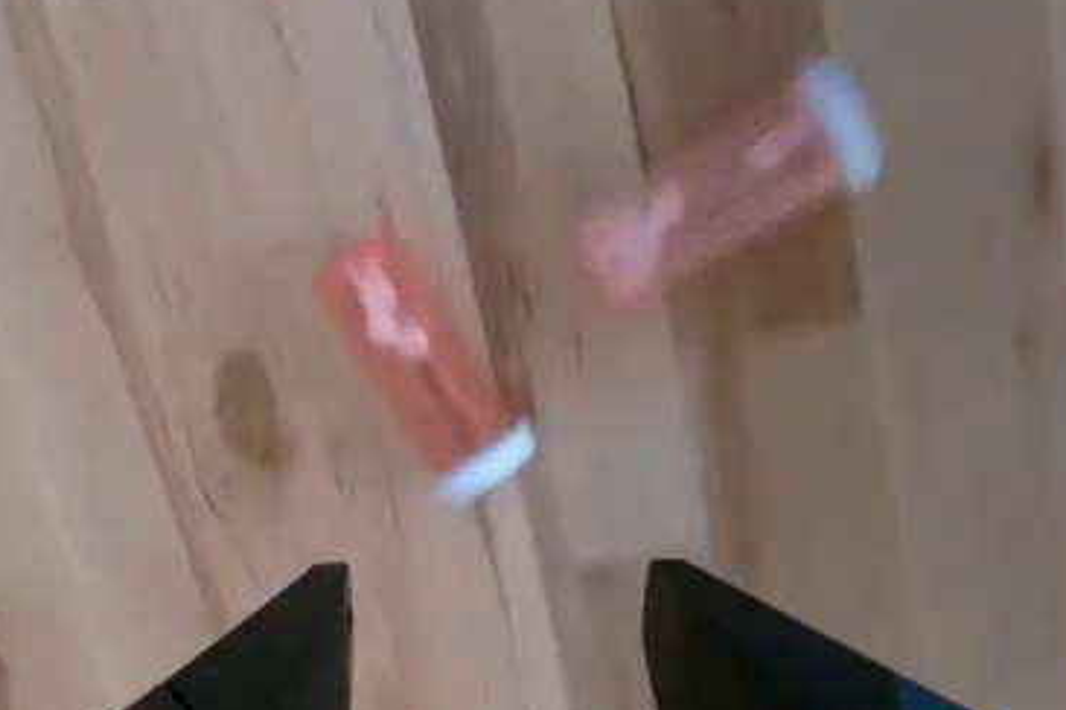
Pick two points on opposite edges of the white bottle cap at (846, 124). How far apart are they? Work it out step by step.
Actual size ≈ 3.0 cm
Edge pixels: (813, 61), (876, 179)
Apparent size = sqrt((876 - 813)^2 + (179 - 61)^2) = 134 px
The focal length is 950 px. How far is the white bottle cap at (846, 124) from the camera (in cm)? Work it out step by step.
Depth = focal length * actual size / apparent size = 950 * 3.0 / 134 = 21.3 cm
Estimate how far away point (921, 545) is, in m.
0.23
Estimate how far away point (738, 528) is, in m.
0.23
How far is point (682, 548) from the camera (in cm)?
23.8
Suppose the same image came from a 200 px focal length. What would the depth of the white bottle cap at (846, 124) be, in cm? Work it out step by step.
Depth = focal length * actual size / apparent size = 200 * 3.0 / 134 = 4.5 cm
